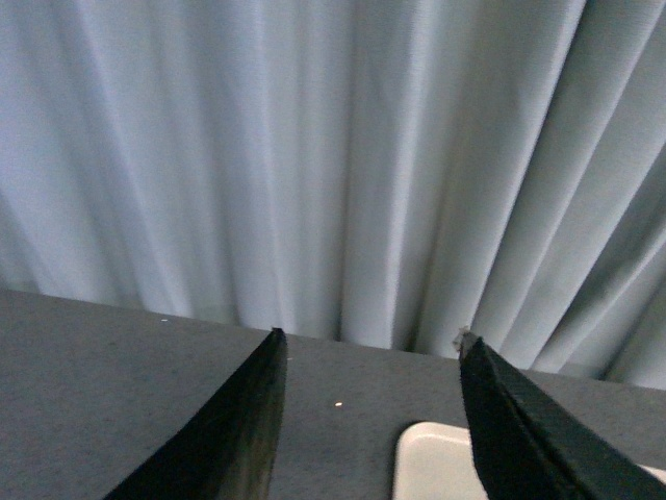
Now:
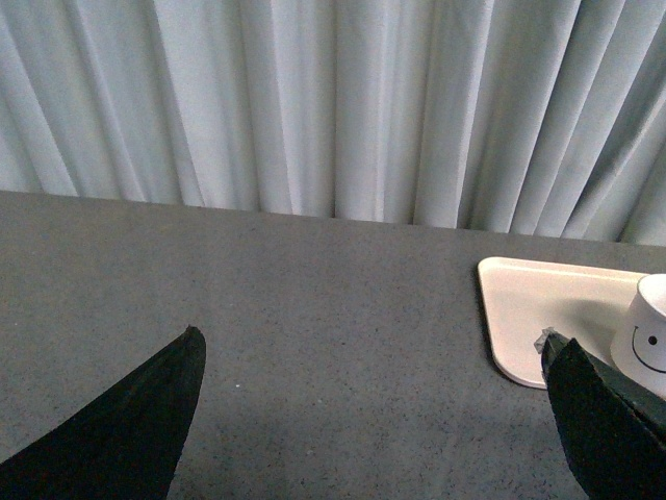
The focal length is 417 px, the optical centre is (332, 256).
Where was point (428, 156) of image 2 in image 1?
[349, 258]
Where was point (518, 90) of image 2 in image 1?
[471, 185]
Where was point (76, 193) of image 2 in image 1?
out of view
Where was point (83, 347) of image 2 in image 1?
out of view
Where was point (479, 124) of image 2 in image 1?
[418, 222]
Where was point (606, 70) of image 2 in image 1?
[599, 168]
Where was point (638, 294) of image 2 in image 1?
out of view
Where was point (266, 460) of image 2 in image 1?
out of view
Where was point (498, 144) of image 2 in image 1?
[445, 250]
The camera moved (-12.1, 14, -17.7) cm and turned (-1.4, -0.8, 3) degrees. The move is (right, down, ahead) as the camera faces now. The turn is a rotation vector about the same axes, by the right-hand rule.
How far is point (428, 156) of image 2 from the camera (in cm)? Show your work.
In image 1: (349, 258)
Lens distortion: small
Corrected for the turn = (349, 258) rotated by (1.4, 0.8, -3) degrees = (355, 247)
Disparity in y = 247 - 156 = 91 px
Pixels from centre = 247 - 256 = -9 px
Depth = (focal length · move down - pixels from centre · move ahead) / disparity = (417 · 14 - (-9) · (-17.7)) / 91 = (5838 - 159.3) / 91 = 5678.7 / 91 = 62.4 cm
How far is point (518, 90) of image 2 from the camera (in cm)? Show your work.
In image 1: (471, 185)
Lens distortion: small
Corrected for the turn = (471, 185) rotated by (1.4, 0.8, -3) degrees = (474, 167)
Disparity in y = 167 - 90 = 77 px
Pixels from centre = 167 - 256 = -89 px
Depth = (focal length · move down - pixels from centre · move ahead) / disparity = (417 · 14 - (-89) · (-17.7)) / 77 = (5838 - 1575.3) / 77 = 4262.7 / 77 = 55.4 cm
